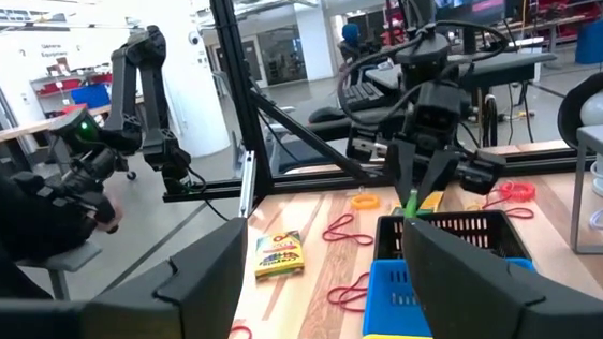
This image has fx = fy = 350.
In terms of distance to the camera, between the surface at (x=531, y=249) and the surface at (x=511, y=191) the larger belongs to the surface at (x=511, y=191).
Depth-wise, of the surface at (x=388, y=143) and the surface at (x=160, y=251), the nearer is the surface at (x=388, y=143).
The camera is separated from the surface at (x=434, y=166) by 40.2 centimeters.
